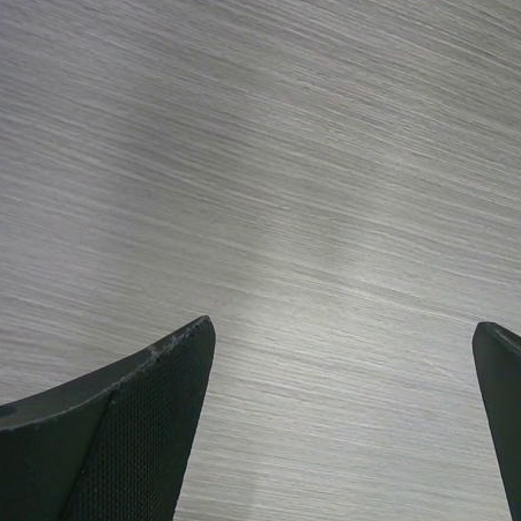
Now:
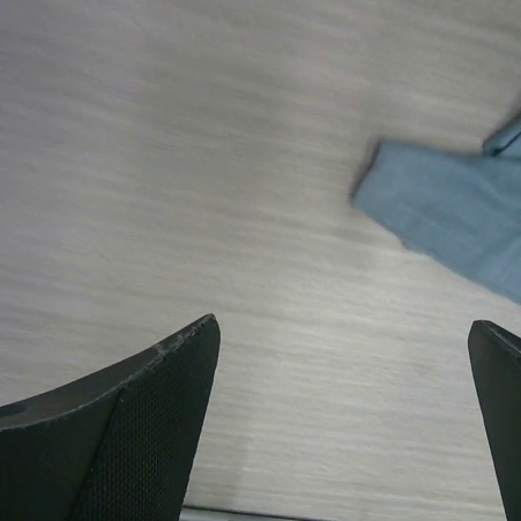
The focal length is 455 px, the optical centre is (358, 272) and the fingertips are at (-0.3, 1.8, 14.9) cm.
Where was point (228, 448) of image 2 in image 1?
[241, 484]
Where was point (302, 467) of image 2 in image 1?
[312, 505]
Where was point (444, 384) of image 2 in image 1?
[446, 429]
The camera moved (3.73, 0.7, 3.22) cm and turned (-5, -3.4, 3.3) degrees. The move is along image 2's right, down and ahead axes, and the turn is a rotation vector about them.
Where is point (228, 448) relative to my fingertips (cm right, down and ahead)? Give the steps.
In image 1: (241, 484)
Lens distortion: small
Without the rotation = (241, 484) rotated by (5, 3.4, -3.3) degrees = (284, 440)
Disparity in x = 284 - 228 = 56 px
Pixels from centre = 284 - 358 = -74 px
Depth = (focal length * move right - pixels from centre * move ahead) / disparity = (455 * 3.73 - (-74) * 3.22) / 56 = (1697.15 - (-238.28)) / 56 = 1935.43 / 56 = 34.6 cm
Right of the camera: about -10.0 cm
Down from the camera: about 13.5 cm
Offset = (right, down, depth) - fingertips = (-10.0, 13.5, 34.6) - (-0.3, 1.8, 14.9) = (-9.7, 11.7, 19.7) cm
If I closed now, would that point be between the fingertips? no
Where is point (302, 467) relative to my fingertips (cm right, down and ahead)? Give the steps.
In image 1: (312, 505)
Lens distortion: small
Without the rotation = (312, 505) rotated by (5, 3.4, -3.3) degrees = (352, 458)
Disparity in x = 352 - 302 = 50 px
Pixels from centre = 352 - 358 = -6 px
Depth = (focal length * move right - pixels from centre * move ahead) / disparity = (455 * 3.73 - (-6) * 3.22) / 50 = (1697.15 - (-19.32)) / 50 = 1716.47 / 50 = 34.3 cm
Right of the camera = (x - centre x) * depth / focal length = (302 - 358) * 34.3 / 455 = -4.2 cm
Down from the camera = (y - centre y) * depth / focal length = (467 - 272) * 34.3 / 455 = 14.7 cm
Offset = (right, down, depth) - fingertips = (-4.2, 14.7, 34.3) - (-0.3, 1.8, 14.9) = (-3.9, 12.9, 19.4) cm
If I closed now, would that point be between the fingertips? no
